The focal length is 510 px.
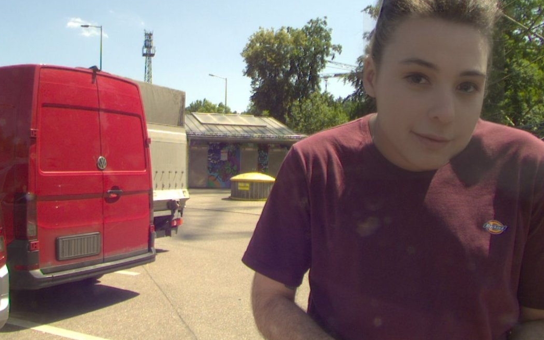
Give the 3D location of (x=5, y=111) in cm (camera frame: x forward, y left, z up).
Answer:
(469, 279, 56)

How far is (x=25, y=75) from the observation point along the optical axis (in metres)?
4.66

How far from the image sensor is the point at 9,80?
472cm

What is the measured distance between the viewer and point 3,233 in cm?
367

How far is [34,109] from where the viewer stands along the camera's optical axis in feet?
15.0

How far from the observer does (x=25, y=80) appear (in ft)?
15.2

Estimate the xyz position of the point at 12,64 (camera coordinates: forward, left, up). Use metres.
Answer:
(4.66, 2.70, 1.01)

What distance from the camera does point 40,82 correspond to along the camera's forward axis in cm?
463

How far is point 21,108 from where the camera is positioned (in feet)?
15.1

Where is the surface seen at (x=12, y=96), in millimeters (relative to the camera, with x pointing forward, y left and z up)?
(4664, 2705, 702)

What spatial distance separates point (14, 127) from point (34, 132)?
0.92 feet

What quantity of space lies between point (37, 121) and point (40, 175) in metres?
0.51

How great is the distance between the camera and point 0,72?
189 inches

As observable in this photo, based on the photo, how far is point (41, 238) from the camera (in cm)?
455
